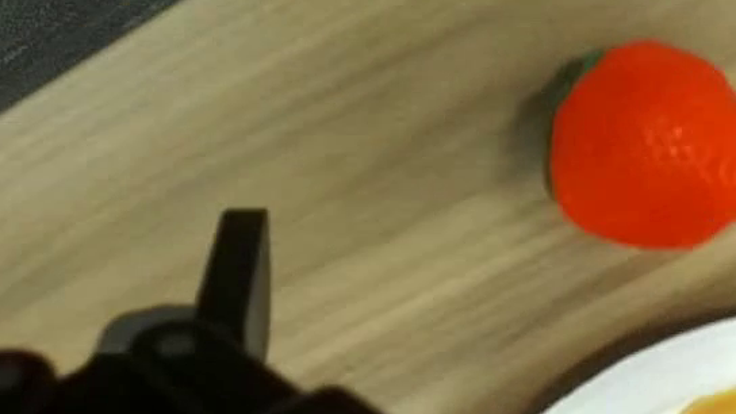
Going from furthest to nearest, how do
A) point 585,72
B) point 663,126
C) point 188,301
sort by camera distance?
point 188,301
point 585,72
point 663,126

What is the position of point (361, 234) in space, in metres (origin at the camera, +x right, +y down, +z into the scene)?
(-0.002, 0.007, 0.258)

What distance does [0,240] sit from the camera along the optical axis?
25.4cm

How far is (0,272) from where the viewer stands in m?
0.257

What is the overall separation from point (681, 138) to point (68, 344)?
163 millimetres

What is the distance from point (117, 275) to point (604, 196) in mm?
125

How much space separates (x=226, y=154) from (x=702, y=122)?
11.3 cm

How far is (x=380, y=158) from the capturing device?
0.823ft

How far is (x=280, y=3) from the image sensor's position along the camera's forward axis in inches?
9.26

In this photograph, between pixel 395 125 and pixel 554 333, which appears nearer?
pixel 395 125

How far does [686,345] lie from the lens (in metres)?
0.254

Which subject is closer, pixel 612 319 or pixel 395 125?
pixel 395 125

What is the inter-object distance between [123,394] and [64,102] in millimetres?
144

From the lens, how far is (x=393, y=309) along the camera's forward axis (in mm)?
266

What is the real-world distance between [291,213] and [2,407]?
0.504 feet

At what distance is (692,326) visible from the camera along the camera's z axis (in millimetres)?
272

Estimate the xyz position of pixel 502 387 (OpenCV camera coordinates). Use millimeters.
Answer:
(36, 49, 276)

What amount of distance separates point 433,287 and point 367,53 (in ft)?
0.215

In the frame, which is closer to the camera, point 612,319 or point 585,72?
point 585,72

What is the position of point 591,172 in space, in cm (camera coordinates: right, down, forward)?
(4.8, -0.8, 21.4)

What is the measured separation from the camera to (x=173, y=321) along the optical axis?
0.398 feet

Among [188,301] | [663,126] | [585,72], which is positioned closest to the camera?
[663,126]

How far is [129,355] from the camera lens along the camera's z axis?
4.53 inches
